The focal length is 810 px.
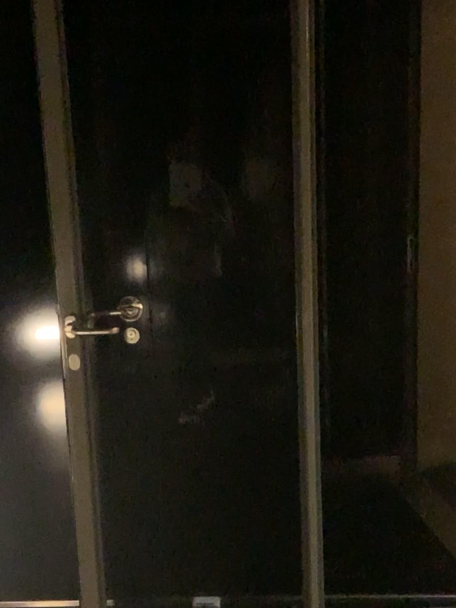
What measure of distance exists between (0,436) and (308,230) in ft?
3.89

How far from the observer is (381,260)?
241cm

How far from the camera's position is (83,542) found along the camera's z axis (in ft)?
7.87

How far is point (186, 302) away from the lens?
97.4 inches

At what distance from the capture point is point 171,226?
2416 mm

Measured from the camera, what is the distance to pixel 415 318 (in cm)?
244

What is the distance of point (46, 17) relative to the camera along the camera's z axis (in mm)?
2173

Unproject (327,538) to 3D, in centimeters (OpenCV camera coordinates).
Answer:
(32, 75, 259)

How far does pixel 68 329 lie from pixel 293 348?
636mm

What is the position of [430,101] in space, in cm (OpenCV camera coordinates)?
(58, -58, 233)

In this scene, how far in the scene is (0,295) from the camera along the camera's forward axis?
8.19 feet

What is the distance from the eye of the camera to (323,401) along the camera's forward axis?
2469 millimetres

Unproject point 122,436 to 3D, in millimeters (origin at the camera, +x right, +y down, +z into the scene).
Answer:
(-334, 417, 2560)

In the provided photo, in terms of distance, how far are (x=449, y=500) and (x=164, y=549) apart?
36.7 inches

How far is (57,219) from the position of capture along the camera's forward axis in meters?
2.23
